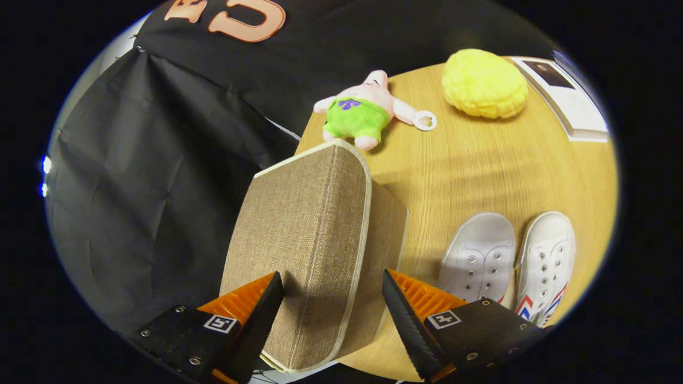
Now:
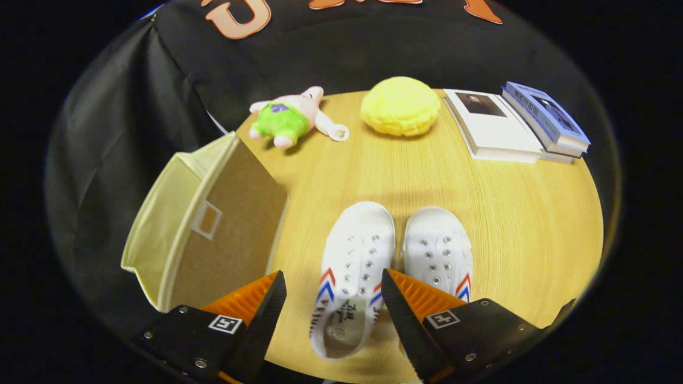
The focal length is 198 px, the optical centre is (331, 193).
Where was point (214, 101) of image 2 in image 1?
[269, 106]
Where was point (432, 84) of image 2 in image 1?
[499, 53]
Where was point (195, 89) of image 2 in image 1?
[244, 99]
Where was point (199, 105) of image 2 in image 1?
[255, 114]
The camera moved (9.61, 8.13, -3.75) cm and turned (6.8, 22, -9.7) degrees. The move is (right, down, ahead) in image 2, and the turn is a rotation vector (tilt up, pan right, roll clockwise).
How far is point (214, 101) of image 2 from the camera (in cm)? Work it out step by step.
In image 1: (269, 106)
Lens distortion: too large to triangulate
Depth ≈ 77.7 cm
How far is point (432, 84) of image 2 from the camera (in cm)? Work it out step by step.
In image 1: (499, 53)
Lens distortion: too large to triangulate
Depth ≈ 52.2 cm
